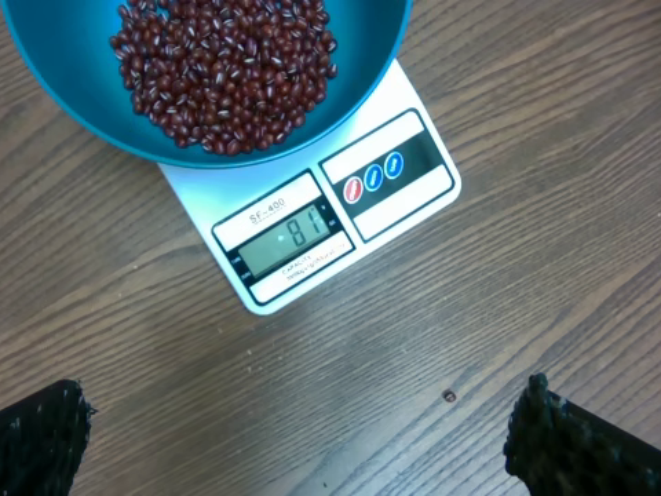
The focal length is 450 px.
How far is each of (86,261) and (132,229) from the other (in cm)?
3.4

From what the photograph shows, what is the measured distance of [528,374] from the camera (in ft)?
0.979

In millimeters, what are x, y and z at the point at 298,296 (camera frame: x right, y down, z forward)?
(-20, 29, 267)

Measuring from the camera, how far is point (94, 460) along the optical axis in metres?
0.264

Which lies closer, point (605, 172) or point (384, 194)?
point (384, 194)

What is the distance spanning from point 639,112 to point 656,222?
0.247ft

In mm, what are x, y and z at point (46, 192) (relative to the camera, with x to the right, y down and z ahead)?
(-174, -34, 264)

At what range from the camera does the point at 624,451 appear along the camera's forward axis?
0.225ft

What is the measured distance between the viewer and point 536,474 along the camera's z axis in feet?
0.298

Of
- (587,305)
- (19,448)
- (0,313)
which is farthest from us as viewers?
(587,305)

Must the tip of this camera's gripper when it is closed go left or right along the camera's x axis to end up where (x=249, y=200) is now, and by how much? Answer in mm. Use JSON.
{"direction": "left", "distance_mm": 41}

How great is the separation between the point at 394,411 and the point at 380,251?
0.336 feet

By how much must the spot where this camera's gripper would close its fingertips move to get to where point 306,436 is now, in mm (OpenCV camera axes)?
(-9, 84, 185)

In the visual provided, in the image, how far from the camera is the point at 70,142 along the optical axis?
266mm

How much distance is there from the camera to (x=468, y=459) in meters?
0.293

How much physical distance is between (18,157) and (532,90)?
12.99 inches

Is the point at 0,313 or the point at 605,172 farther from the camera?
the point at 605,172

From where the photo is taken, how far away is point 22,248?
0.261 meters

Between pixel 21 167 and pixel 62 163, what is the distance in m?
0.025

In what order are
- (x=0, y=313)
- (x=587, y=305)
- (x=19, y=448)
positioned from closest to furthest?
(x=19, y=448), (x=0, y=313), (x=587, y=305)

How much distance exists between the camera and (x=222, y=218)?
0.833ft

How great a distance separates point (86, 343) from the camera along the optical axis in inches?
10.42

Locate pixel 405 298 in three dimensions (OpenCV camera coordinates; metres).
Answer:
(0.047, 0.032, 0.289)

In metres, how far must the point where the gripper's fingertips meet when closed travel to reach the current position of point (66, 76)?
0.180

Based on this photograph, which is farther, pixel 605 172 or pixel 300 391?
pixel 605 172

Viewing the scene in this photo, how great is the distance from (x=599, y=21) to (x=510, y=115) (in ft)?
0.299

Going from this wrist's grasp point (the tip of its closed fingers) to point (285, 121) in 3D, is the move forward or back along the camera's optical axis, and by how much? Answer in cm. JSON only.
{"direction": "forward", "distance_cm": 13.8}
